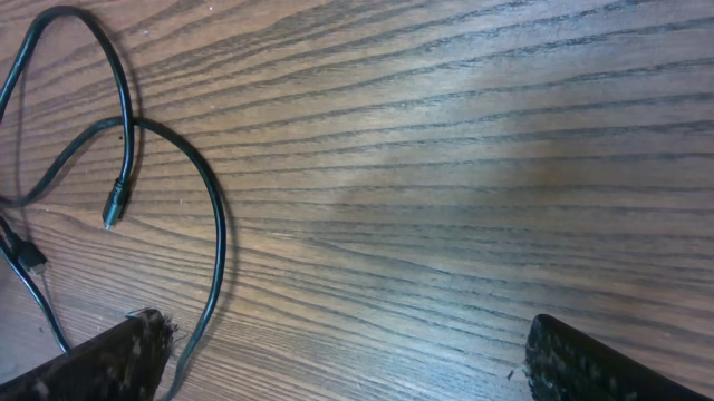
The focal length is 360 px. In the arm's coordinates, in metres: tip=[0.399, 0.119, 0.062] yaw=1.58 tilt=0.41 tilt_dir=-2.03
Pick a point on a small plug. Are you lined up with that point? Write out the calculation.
Small plug: pixel (117, 199)
Going straight down, the gripper lands at: (413, 242)
Offset right in the image ≈ -0.184 m
Offset up in the image ≈ 0.002 m
Image right, in the arm's axes = (cos(yaw), sin(yaw)) = (cos(1.58), sin(1.58)) = (-0.009, 1.000)
Image up, in the arm's axes = (-sin(yaw), cos(yaw)) = (-1.000, -0.009)
Move = offset right × image right + offset up × image up = -0.184 × (-0.009, 1.000) + 0.002 × (-1.000, -0.009) = (0.000, -0.184) m
Target = tip + move = (0.399, 0.119) + (0.000, -0.184) = (0.399, -0.065) m
Distance to move = √(0.000² + (-0.184)²) = 0.184 m
Lined up (within 0.02 m)? 0.184 ≥ 0.02, so no
